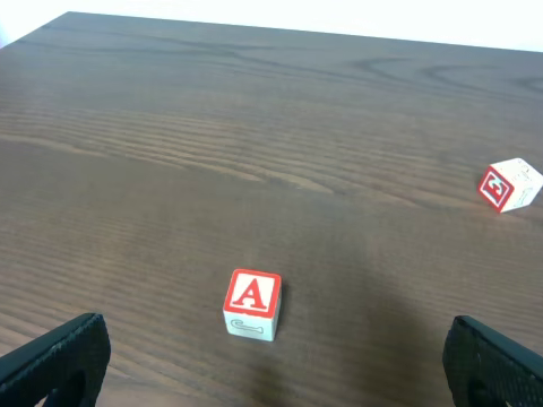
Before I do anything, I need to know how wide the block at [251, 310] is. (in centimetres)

3.1 cm

